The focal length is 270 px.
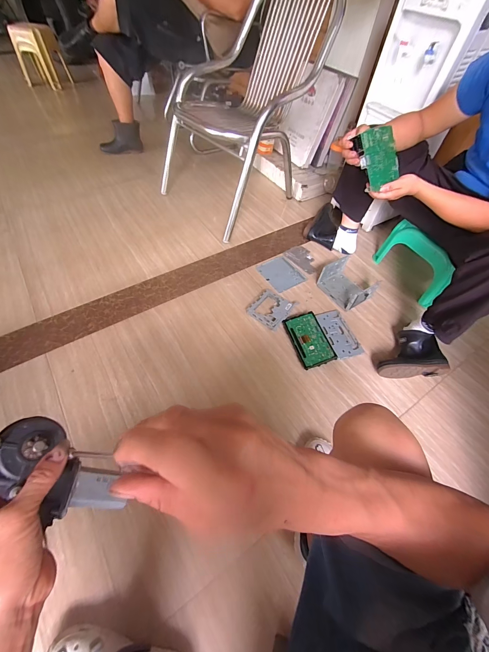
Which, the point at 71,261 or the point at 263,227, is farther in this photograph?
the point at 263,227

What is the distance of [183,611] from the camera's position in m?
0.559

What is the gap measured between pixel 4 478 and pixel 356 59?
1.758 metres

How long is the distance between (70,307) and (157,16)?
1.329 metres

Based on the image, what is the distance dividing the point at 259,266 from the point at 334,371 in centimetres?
54.3

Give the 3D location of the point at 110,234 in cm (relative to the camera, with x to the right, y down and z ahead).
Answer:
(-62.1, -42.2, 125.2)

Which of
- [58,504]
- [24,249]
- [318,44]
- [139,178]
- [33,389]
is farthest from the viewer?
[139,178]

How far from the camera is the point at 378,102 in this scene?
1050 mm

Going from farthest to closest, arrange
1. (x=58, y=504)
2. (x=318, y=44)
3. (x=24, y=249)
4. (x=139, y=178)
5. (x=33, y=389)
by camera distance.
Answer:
(x=139, y=178) → (x=24, y=249) → (x=318, y=44) → (x=33, y=389) → (x=58, y=504)

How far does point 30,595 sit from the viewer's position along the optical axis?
21.4cm

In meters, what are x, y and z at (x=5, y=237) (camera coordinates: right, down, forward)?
(-1.078, -0.399, 1.221)

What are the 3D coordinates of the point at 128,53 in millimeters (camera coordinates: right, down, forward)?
(-597, -1401, 1392)

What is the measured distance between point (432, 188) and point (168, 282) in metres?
0.924

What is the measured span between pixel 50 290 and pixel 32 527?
1.058 metres

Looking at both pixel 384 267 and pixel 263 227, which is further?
pixel 263 227

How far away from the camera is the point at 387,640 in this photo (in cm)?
28.1

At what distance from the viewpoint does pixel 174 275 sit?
3.708 ft

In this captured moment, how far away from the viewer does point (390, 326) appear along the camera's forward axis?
100.9cm

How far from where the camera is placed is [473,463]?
0.765m

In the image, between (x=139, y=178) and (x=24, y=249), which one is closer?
(x=24, y=249)

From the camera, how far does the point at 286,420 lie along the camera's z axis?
80.5 cm

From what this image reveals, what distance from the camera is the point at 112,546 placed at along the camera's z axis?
0.620 m

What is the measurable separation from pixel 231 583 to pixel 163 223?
4.332 ft
